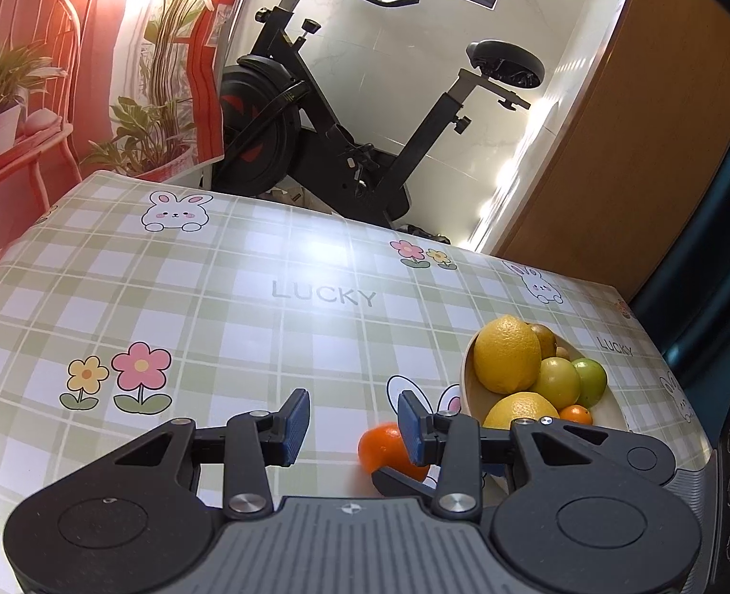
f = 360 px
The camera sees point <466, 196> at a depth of 119 cm.
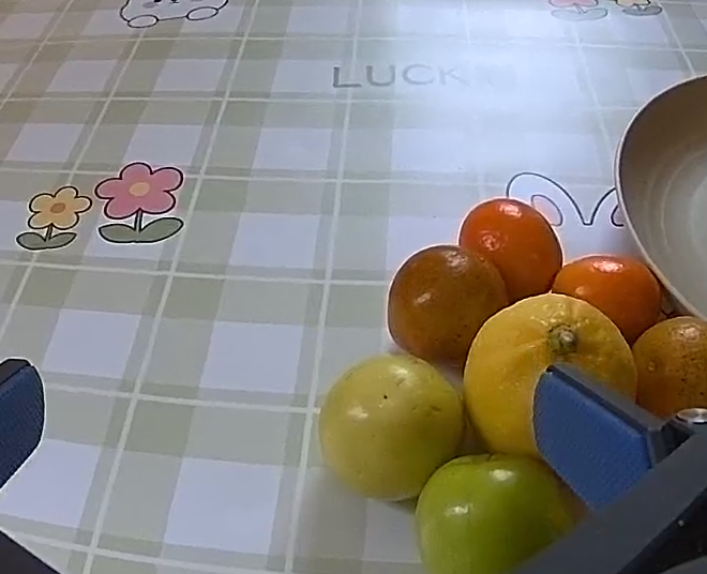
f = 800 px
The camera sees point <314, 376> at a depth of 29 cm.
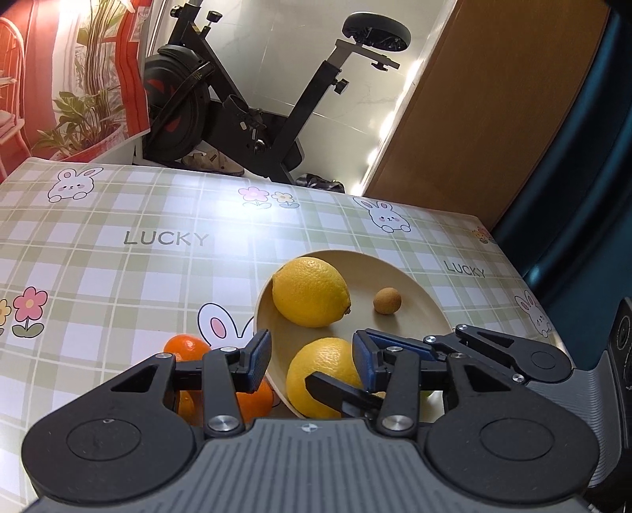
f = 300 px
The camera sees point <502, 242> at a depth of 57 cm.
